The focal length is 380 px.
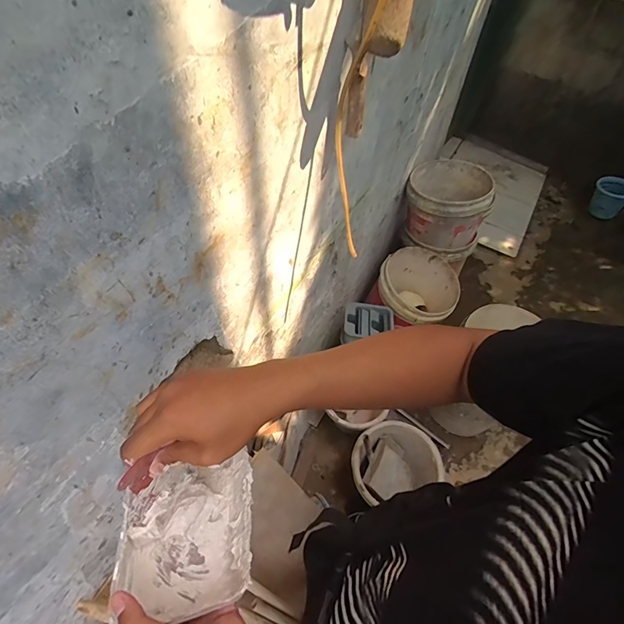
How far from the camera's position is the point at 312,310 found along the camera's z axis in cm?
115.7

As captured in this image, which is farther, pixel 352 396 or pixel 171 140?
pixel 171 140

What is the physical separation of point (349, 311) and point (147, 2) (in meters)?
1.204

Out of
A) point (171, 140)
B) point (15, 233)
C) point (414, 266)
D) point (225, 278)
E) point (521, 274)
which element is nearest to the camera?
point (15, 233)

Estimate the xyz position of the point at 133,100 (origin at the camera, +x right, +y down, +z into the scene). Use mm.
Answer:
(-158, -186, 335)

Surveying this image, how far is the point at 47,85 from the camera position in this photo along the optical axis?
27.2 centimetres

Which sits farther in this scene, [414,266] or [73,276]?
[414,266]

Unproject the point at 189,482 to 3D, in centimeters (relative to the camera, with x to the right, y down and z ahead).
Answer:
(-12.6, 17.6, 39.3)

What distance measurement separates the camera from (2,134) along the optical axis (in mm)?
261

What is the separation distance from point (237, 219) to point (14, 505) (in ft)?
1.465

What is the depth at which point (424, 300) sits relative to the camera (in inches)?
67.36

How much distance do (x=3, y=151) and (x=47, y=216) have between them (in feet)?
0.192

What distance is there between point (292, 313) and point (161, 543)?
2.274 ft

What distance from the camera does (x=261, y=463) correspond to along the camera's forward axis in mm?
952

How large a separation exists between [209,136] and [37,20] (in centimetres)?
20.0

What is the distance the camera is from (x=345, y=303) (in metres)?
1.518

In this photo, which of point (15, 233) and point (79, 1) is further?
point (15, 233)

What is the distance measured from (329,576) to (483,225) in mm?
2444

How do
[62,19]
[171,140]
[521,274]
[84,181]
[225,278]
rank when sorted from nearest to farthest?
[62,19] → [84,181] → [171,140] → [225,278] → [521,274]

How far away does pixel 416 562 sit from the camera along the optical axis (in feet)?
1.480

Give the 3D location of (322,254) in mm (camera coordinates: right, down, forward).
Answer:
(29, -154, 1025)

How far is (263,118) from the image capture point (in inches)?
20.32

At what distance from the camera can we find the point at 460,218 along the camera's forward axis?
4.916 feet
